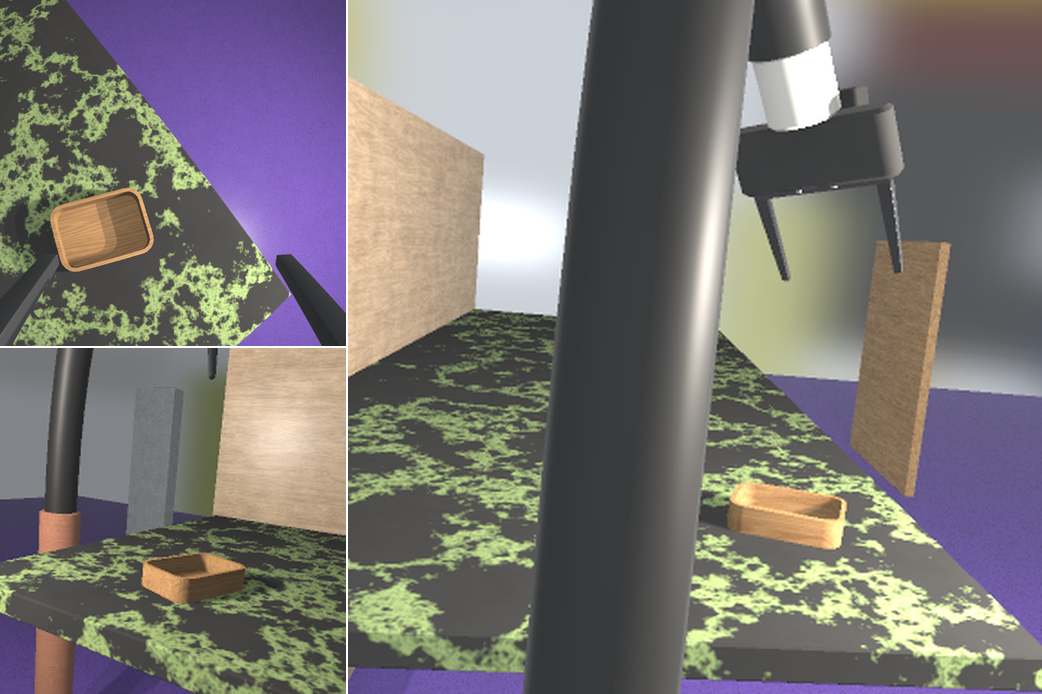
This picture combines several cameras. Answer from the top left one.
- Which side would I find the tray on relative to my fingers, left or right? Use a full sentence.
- With respect to the fingers, the tray is located on the left.
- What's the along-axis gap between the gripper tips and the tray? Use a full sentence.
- Looking down the gripper's axis, the fingertips are behind the tray by 24.6 cm.
